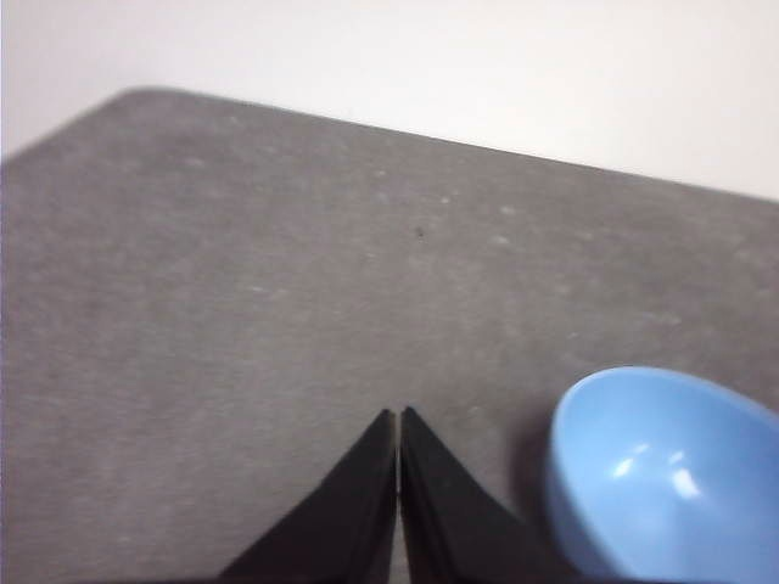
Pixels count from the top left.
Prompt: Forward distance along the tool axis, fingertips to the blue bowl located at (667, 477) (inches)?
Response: 4.9in.

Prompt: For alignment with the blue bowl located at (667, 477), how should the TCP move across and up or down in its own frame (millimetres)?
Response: Go 134mm to the right and 114mm down.

